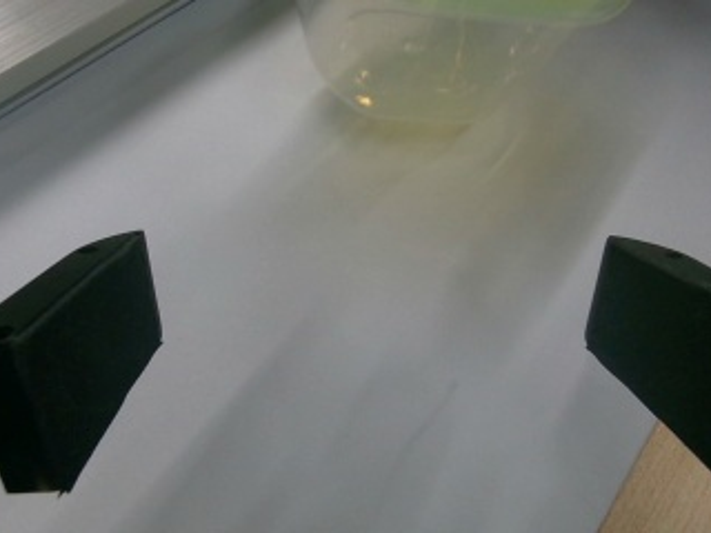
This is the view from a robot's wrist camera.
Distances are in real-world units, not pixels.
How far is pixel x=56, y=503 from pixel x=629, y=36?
~26.7 centimeters
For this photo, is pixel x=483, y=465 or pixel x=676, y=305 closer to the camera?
pixel x=676, y=305
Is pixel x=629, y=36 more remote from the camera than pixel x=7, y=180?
yes
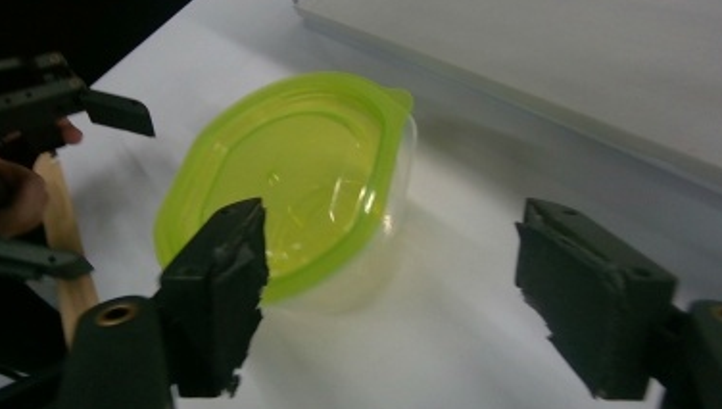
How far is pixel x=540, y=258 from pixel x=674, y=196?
~10.8 centimeters
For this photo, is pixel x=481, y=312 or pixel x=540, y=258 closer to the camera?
pixel x=540, y=258
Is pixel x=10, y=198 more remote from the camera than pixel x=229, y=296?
yes
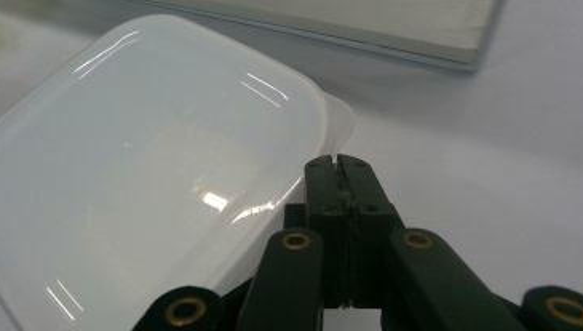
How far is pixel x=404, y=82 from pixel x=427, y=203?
~7.3 centimeters
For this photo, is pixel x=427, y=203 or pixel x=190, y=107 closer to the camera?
pixel x=427, y=203
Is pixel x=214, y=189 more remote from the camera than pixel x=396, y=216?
yes
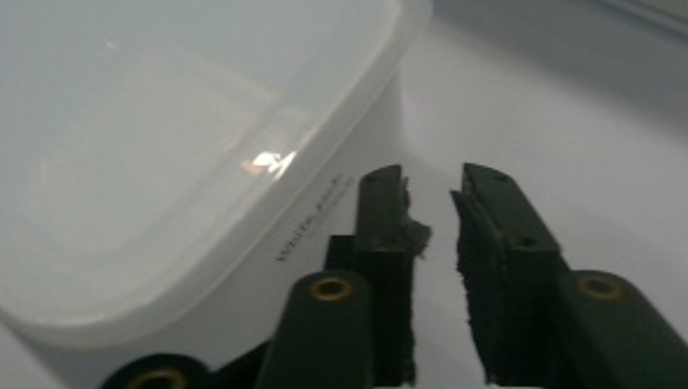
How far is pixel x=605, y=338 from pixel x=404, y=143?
~12.4 centimeters
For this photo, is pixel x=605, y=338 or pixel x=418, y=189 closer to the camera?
pixel x=605, y=338
